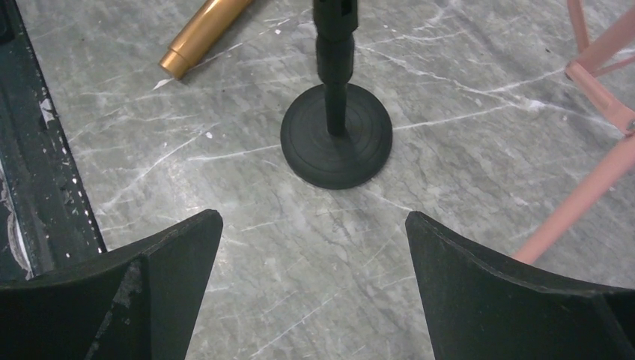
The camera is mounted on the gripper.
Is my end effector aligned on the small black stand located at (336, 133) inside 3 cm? no
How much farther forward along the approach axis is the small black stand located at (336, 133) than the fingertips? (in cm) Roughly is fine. 15 cm
